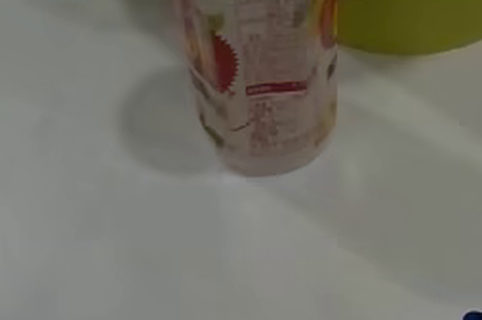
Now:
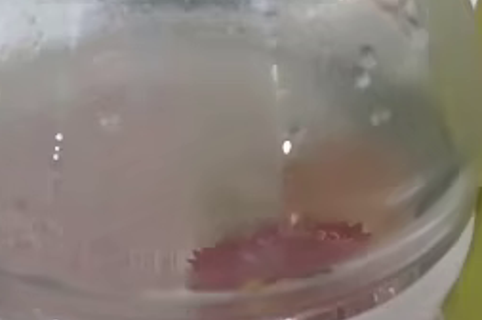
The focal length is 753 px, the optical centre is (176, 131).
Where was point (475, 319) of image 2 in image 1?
hidden
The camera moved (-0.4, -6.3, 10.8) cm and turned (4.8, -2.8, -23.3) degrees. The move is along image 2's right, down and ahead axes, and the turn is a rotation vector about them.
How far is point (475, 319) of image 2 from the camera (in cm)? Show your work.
Same point in image 1: hidden, so can't triangulate
Estimated depth ≈ 27.1 cm
